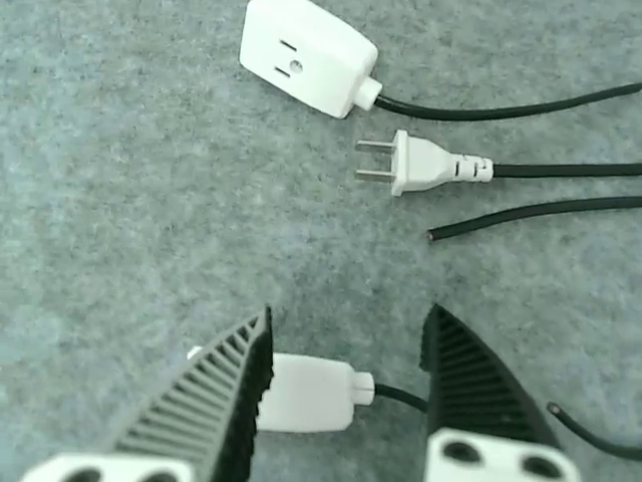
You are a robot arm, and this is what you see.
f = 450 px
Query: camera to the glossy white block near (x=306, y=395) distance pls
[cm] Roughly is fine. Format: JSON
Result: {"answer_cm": 13}
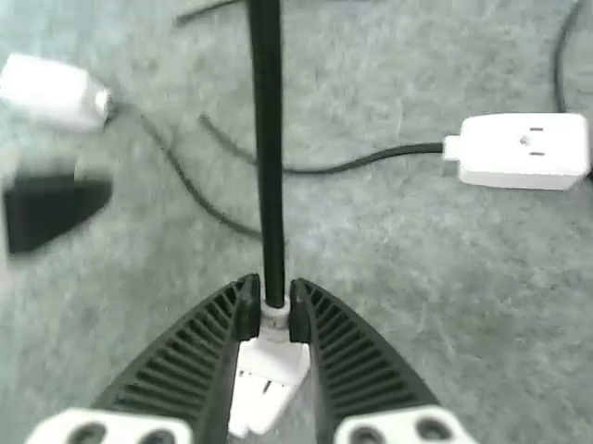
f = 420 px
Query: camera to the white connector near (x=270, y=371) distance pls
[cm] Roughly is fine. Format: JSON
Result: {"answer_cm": 13}
